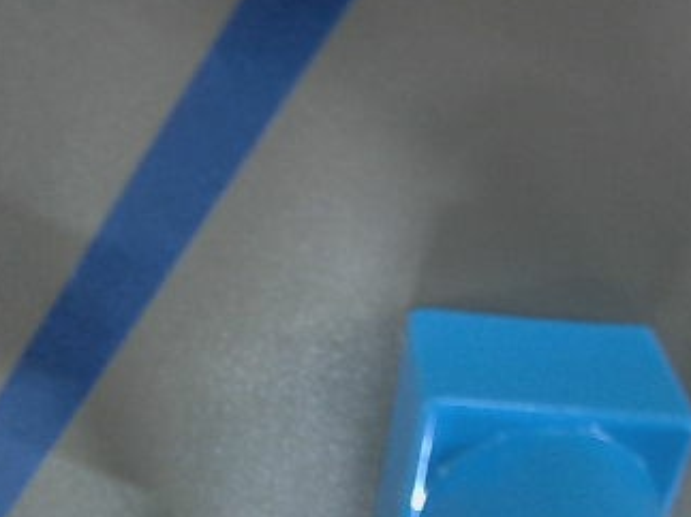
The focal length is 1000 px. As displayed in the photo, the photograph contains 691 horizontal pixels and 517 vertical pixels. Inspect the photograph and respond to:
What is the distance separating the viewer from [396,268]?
0.12 metres

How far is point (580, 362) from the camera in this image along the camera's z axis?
121mm

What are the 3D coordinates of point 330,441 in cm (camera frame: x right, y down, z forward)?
(-0.2, 2.5, 13.9)

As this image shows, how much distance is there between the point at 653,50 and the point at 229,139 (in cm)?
4.8

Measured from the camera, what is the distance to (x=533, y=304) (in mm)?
127

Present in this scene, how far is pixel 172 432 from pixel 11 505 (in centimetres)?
2.7

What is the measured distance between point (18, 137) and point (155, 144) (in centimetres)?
1.5

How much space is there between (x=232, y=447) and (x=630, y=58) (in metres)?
0.07

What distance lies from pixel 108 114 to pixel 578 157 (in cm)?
5.4

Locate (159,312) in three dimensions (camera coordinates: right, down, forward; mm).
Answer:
(-23, 7, 126)

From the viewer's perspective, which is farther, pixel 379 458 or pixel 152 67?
pixel 379 458

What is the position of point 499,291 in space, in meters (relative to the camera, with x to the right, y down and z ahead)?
(0.019, 0.004, 0.126)

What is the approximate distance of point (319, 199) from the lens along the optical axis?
0.385ft

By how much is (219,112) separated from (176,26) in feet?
0.04

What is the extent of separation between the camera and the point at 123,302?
0.12 metres

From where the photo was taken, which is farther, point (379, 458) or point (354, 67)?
point (379, 458)

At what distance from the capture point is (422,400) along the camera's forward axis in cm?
11.4

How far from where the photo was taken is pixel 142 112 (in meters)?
0.11

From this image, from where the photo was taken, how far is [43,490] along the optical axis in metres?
0.14

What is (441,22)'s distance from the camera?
0.11m

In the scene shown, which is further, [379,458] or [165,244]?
[379,458]
